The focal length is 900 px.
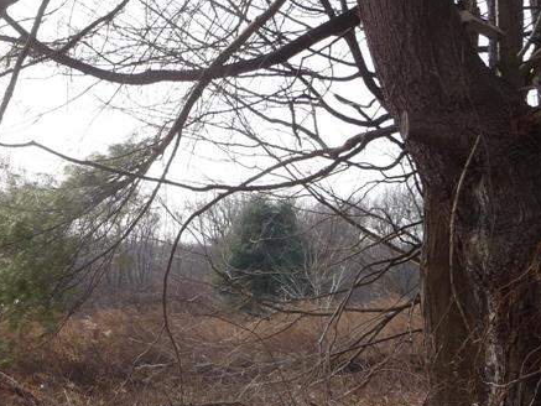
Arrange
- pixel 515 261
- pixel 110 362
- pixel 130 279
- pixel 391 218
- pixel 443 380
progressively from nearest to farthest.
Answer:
1. pixel 515 261
2. pixel 443 380
3. pixel 391 218
4. pixel 130 279
5. pixel 110 362

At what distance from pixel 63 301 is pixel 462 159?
10.4 feet

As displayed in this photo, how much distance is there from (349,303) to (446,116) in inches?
144

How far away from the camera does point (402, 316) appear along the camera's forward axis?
8.96 metres

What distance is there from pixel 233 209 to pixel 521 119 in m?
5.13

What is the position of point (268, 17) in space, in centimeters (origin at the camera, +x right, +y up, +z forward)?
(-2, 104, 524)

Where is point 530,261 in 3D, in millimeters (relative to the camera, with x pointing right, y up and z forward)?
(1182, -278, 4273)

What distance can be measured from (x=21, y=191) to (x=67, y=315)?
0.98 meters

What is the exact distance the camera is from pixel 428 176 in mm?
4653

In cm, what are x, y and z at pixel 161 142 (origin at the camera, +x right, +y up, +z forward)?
(-66, 36, 543)

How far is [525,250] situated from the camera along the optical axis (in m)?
4.34

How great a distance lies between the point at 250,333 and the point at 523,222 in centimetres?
282

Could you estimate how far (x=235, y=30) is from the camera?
18.8 ft

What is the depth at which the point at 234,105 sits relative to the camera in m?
6.84

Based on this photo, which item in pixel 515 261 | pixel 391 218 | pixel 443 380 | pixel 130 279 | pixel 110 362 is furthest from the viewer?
pixel 110 362

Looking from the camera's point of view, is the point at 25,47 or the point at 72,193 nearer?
the point at 25,47

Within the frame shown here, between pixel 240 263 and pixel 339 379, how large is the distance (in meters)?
4.34

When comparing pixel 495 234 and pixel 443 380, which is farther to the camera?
pixel 443 380

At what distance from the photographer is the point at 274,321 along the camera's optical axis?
806cm

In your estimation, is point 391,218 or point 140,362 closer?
point 391,218

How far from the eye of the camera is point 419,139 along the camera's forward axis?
14.8ft

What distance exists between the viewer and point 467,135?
14.6 feet

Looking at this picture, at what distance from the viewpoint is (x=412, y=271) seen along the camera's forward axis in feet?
37.1
